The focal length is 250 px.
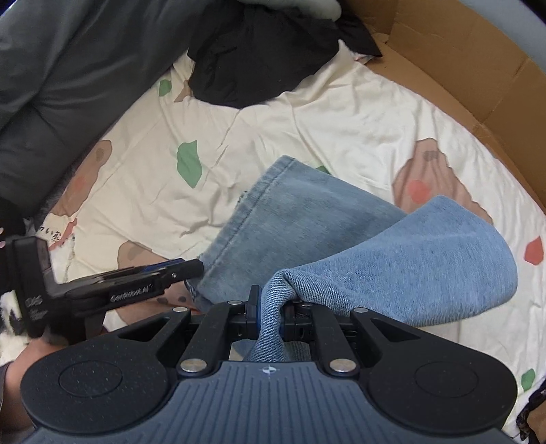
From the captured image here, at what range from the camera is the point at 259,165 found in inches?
14.53

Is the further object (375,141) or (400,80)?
(400,80)

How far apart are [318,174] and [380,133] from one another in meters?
0.157

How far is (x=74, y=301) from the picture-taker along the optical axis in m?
0.154

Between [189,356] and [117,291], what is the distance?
0.153 meters

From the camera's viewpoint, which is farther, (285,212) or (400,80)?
(400,80)

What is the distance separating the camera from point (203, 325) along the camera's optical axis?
7.7cm

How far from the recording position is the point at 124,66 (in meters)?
0.357

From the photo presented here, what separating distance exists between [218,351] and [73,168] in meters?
0.590

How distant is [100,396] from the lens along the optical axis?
40 millimetres

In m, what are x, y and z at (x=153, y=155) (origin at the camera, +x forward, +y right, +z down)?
(0.397, -0.204, -0.139)

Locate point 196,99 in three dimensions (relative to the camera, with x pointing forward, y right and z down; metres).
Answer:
(0.408, -0.135, -0.248)

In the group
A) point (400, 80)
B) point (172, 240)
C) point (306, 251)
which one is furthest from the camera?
point (400, 80)

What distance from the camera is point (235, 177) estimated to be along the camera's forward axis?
1.193 feet

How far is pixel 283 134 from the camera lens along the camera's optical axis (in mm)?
372

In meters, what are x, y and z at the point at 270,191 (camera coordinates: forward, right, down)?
(0.297, 0.000, -0.051)

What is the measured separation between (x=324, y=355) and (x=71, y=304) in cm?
19.9

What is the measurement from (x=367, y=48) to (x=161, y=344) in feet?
1.950

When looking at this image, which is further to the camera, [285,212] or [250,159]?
[250,159]

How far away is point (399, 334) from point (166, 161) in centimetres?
40.9

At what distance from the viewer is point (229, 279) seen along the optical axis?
283 millimetres

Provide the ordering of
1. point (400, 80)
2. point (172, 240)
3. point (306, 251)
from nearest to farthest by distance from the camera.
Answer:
point (306, 251), point (172, 240), point (400, 80)

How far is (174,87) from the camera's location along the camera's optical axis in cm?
42.6
